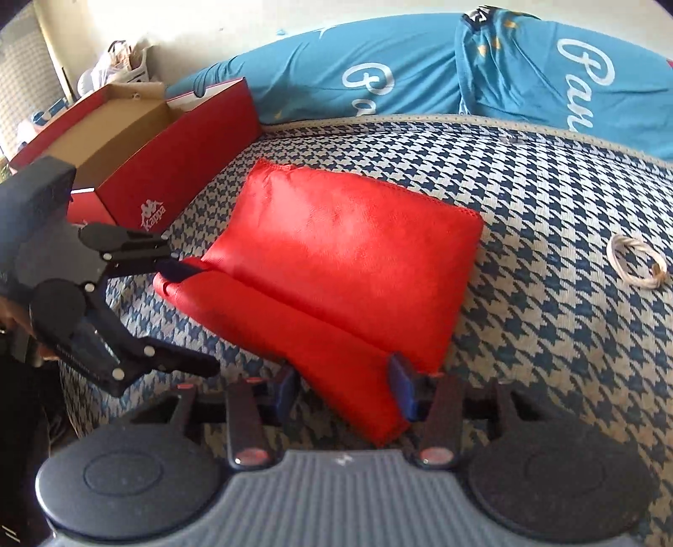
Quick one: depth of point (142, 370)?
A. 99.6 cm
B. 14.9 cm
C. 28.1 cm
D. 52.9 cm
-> B
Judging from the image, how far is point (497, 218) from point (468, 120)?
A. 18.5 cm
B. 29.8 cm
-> A
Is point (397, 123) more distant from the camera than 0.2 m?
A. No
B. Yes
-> B
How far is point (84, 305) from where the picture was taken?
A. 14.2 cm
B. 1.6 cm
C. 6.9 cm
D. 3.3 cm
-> A
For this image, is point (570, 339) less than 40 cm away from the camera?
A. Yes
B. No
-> A
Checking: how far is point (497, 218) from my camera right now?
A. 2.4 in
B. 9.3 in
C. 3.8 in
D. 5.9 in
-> B
